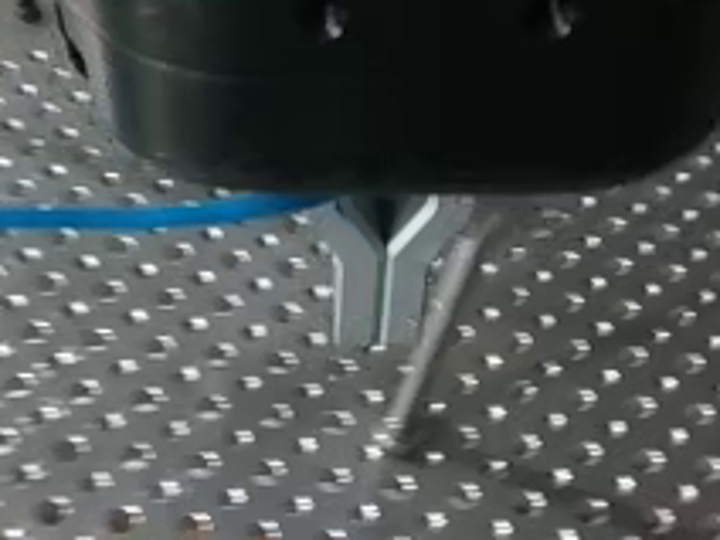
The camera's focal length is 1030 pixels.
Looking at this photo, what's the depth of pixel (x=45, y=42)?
41.1 cm.
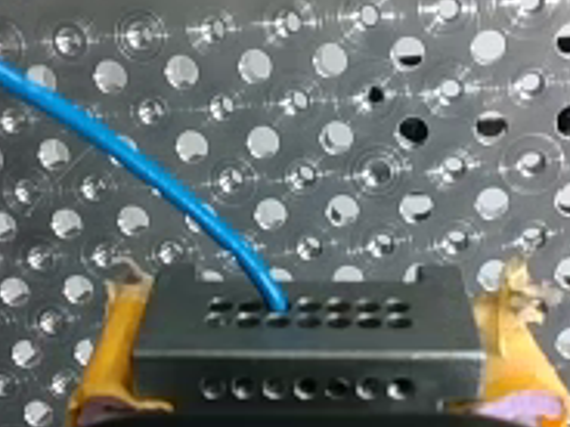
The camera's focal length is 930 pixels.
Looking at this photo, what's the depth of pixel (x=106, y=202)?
26.7 cm.
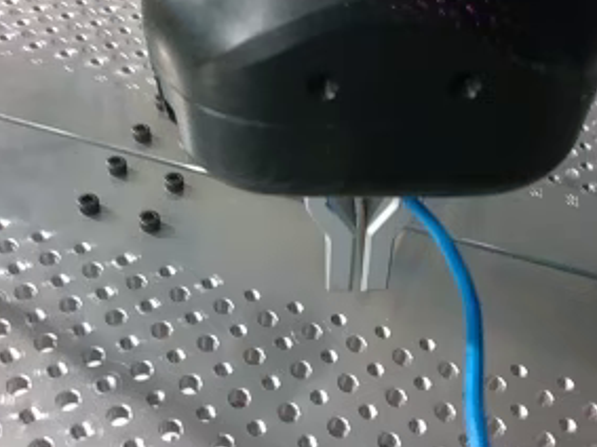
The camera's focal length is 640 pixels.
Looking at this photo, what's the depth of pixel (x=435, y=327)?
28.5 cm.
